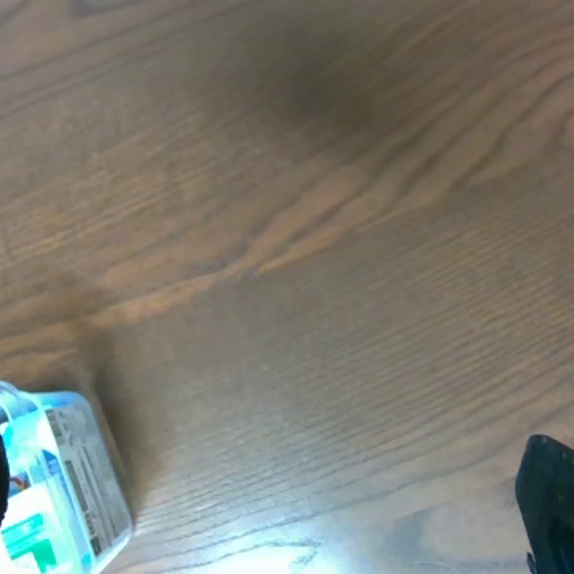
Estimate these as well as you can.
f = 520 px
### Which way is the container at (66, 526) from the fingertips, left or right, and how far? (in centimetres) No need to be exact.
left 11

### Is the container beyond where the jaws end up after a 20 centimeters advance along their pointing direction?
No.

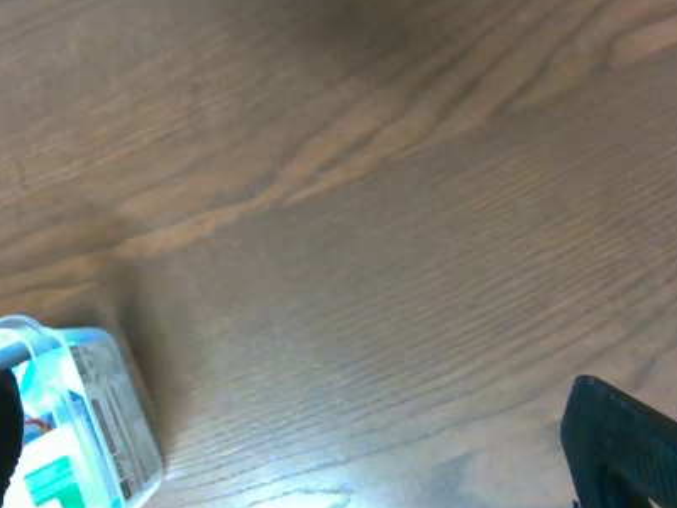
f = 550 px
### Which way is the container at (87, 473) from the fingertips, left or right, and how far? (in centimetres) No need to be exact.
left 11

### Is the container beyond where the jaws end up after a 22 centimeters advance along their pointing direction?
No.

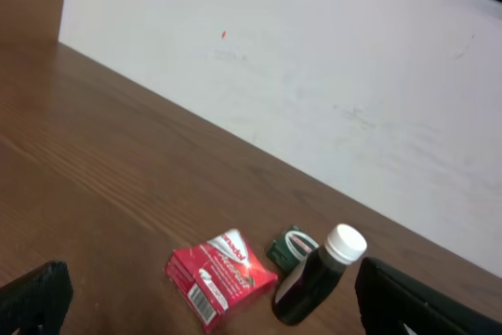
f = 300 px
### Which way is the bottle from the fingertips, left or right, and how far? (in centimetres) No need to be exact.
right 9

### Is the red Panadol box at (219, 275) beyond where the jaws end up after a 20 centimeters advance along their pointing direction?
No.

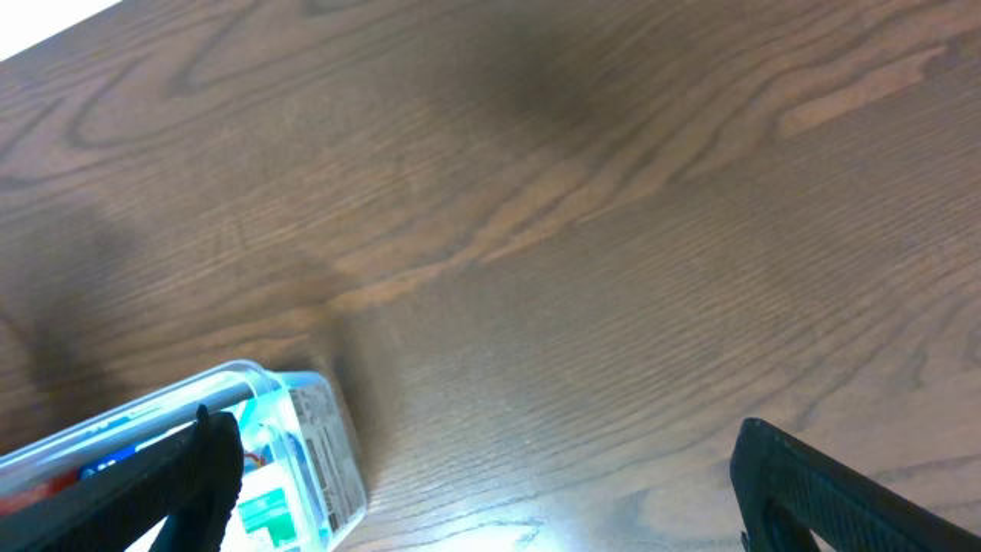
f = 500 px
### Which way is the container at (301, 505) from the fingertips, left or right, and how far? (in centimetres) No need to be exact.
left 11

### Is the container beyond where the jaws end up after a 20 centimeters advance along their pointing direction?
No.

